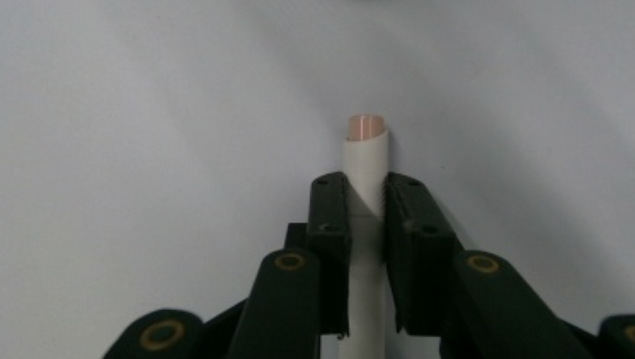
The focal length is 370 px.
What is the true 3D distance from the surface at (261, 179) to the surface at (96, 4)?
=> 8.2 cm
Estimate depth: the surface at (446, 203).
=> 11.3 cm
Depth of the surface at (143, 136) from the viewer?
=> 12.0 cm
